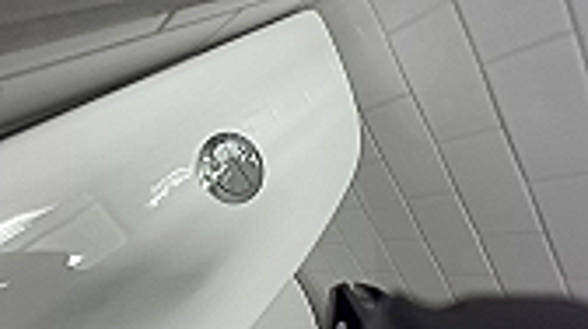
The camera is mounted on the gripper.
Edge to edge, how wide is the flush button, in centimeters? Answer in a sentence. Answer: The breadth of the flush button is about 5.8 cm.
